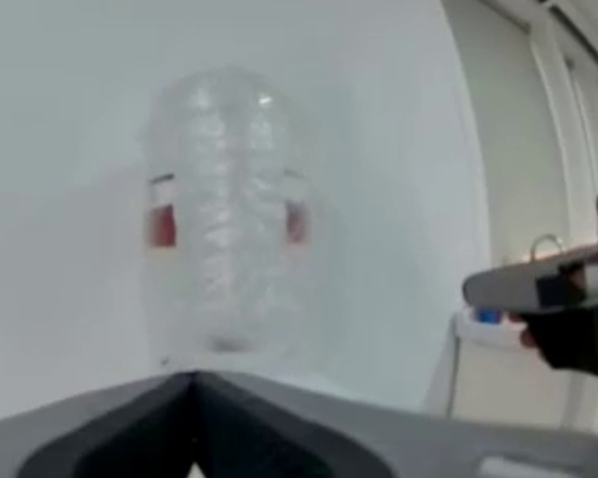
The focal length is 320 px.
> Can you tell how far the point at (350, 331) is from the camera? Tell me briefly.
0.884 meters, roughly.
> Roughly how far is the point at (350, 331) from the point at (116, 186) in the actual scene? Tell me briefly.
About 0.698 meters apart.
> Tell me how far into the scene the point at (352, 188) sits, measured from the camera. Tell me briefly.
0.901 meters or so.
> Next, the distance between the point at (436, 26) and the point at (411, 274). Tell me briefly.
roughly 1.000 meters
